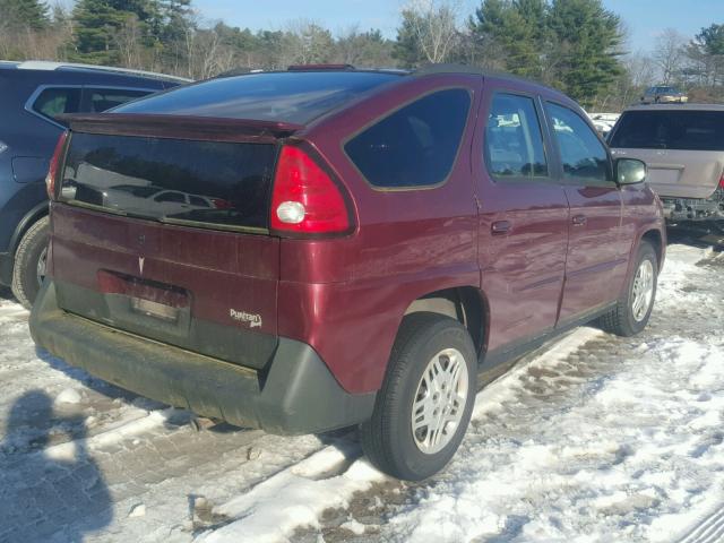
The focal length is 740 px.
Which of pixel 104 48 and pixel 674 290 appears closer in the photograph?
pixel 674 290

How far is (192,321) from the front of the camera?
3039 millimetres

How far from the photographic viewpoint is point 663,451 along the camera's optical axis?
376 cm

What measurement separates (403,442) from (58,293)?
183 centimetres

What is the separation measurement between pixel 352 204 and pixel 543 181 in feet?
5.50

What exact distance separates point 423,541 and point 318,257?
120 cm

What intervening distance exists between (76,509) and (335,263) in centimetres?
151

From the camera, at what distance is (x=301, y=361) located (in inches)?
108

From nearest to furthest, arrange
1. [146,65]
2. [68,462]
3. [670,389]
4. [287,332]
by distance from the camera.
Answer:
[287,332]
[68,462]
[670,389]
[146,65]

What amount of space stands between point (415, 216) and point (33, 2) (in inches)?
1925

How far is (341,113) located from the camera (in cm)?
298

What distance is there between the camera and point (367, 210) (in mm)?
2877

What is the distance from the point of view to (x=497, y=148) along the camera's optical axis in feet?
12.3

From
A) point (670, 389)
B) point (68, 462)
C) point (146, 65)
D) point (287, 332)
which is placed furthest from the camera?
point (146, 65)

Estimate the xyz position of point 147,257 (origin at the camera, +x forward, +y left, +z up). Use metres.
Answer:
(3.13, 0.91, 0.06)

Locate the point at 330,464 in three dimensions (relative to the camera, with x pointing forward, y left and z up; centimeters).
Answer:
(351, 15, -92)

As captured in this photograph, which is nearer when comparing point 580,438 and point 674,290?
point 580,438

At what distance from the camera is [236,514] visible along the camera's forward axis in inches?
119

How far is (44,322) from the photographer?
354 centimetres

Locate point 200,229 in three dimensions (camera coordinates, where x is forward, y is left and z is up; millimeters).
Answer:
(2957, 647, 170)

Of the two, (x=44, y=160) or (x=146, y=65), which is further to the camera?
(x=146, y=65)

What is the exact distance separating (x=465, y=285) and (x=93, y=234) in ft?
5.65

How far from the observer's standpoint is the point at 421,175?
3.22m
